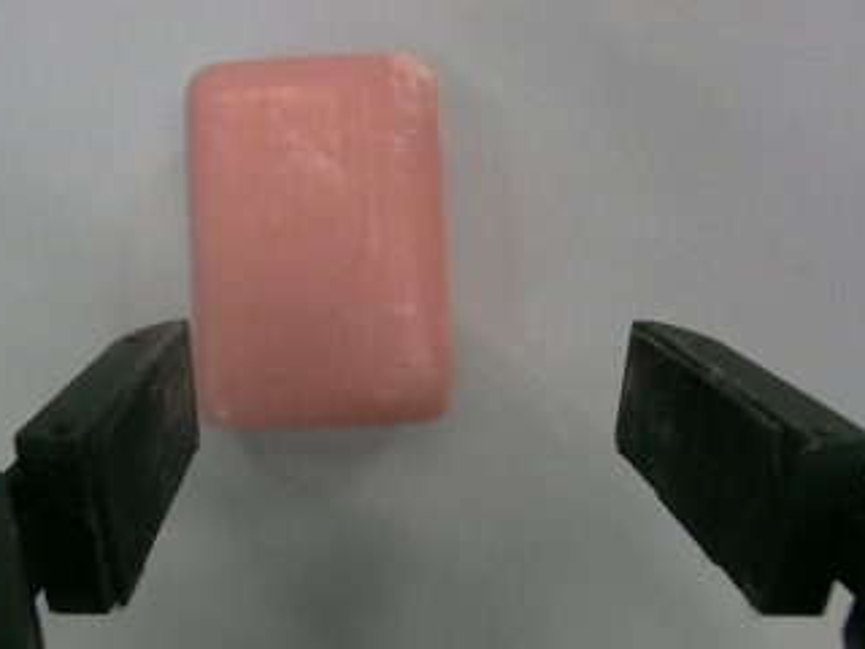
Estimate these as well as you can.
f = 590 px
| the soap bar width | 50 mm |
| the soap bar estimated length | 73 mm |
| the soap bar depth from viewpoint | 114 mm |
